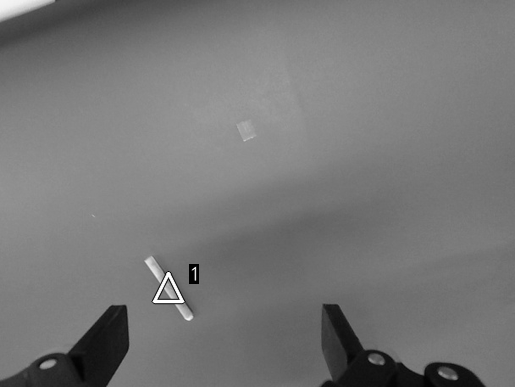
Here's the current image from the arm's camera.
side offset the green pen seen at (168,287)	125mm left
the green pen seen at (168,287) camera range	569mm
